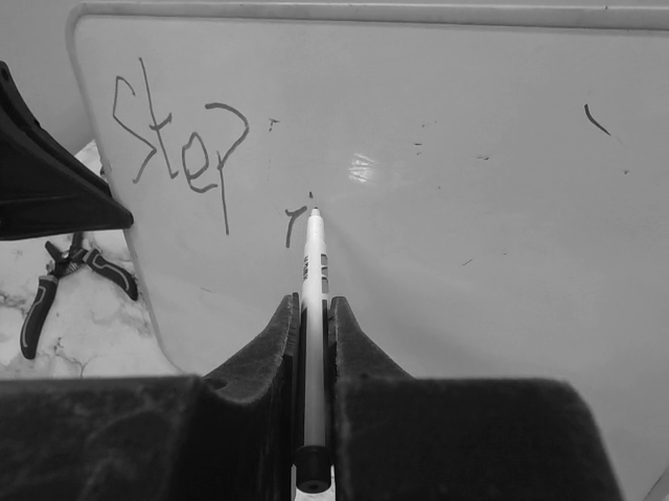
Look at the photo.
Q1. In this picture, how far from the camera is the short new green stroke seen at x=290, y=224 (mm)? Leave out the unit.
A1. 216

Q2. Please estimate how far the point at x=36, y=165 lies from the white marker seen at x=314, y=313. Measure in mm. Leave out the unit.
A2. 218

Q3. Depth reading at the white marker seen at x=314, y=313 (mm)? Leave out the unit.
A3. 132

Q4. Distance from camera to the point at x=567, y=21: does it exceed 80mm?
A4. yes

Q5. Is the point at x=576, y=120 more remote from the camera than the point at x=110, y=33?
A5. no

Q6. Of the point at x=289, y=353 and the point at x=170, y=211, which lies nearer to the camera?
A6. point at x=289, y=353

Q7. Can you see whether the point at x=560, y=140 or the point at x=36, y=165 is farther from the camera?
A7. point at x=36, y=165

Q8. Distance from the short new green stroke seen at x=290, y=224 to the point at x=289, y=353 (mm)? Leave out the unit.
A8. 127

